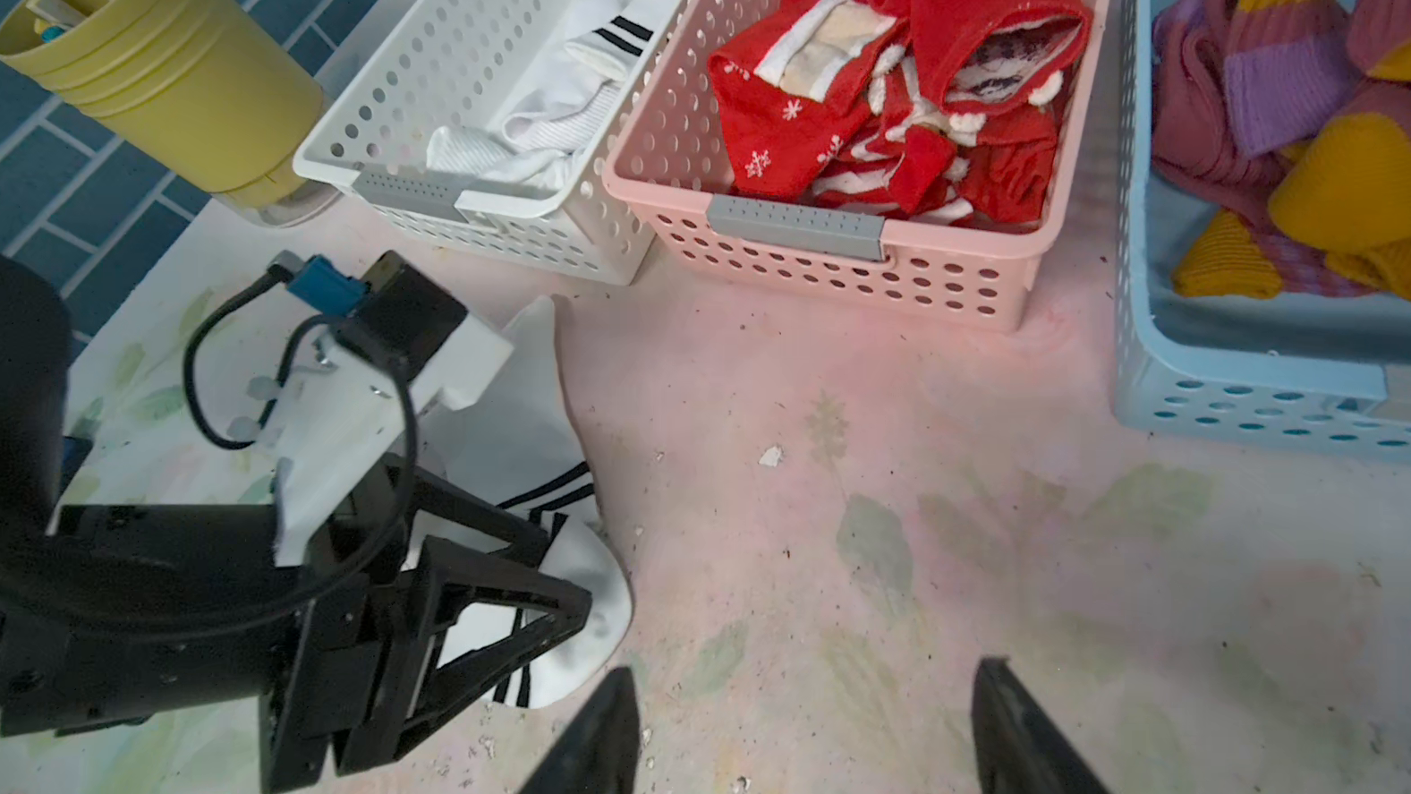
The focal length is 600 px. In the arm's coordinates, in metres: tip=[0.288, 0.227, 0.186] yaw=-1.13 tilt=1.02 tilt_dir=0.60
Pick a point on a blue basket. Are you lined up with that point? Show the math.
Blue basket: pixel (1309, 364)
Spot straight below the gripper: (896, 709)
Error right in the picture ≈ 0.141 m
Error up in the picture ≈ 0.085 m
Picture right, in the arm's axes = (cos(yaw), sin(yaw)) = (cos(-1.13), sin(-1.13)) = (0.427, -0.904)
Picture up, in the arm's axes = (-sin(yaw), cos(yaw)) = (0.904, 0.427)
Move = error right × picture right + error up × picture up = 0.141 × (0.427, -0.904) + 0.085 × (0.904, 0.427) = (0.137, -0.091) m
Goal = tip + move = (0.288, 0.227) + (0.137, -0.091) = (0.425, 0.136) m
Distance to move = √(0.137² + (-0.091)²) = 0.164 m
Lined up (within 0.02 m)? 0.164 ≥ 0.02, so no
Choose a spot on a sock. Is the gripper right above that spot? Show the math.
Sock: pixel (509, 450)
Spot straight below the gripper: (896, 709)
Error right in the picture ≈ -0.202 m
Error up in the picture ≈ 0.113 m
Picture right, in the arm's axes = (cos(yaw), sin(yaw)) = (cos(-1.13), sin(-1.13)) = (0.427, -0.904)
Picture up, in the arm's axes = (-sin(yaw), cos(yaw)) = (0.904, 0.427)
Move = error right × picture right + error up × picture up = -0.202 × (0.427, -0.904) + 0.113 × (0.904, 0.427) = (0.016, 0.231) m
Goal = tip + move = (0.288, 0.227) + (0.016, 0.231) = (0.304, 0.458) m
Distance to move = √(0.016² + 0.231²) = 0.232 m
Lined up (within 0.02 m)? 0.232 ≥ 0.02, so no
